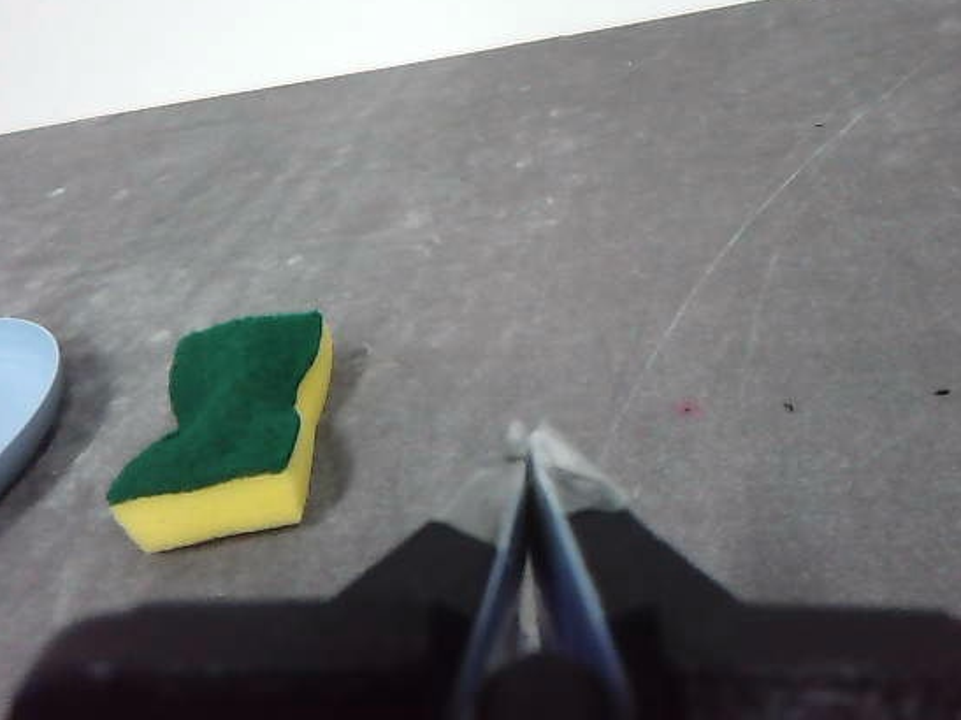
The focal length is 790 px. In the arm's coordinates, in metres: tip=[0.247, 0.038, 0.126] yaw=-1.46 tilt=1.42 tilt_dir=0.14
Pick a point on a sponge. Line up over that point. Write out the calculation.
Sponge: pixel (232, 429)
Going straight down, the gripper lands: below the picture
Offset right in the picture ≈ -0.127 m
Offset up in the picture ≈ 0.132 m
Picture right, in the arm's axes = (cos(yaw), sin(yaw)) = (cos(-1.46), sin(-1.46)) = (0.111, -0.994)
Picture up, in the arm's axes = (-sin(yaw), cos(yaw)) = (0.994, 0.111)
Move = offset right · picture right + offset up · picture up = -0.127 · (0.111, -0.994) + 0.132 · (0.994, 0.111) = (0.117, 0.141) m
Target = tip + move = (0.247, 0.038) + (0.117, 0.141) = (0.364, 0.179) m
Length of the move = √(0.117² + 0.141²) = 0.183 m
Already lined up (within 0.02 m)? 0.183 ≥ 0.02, so no
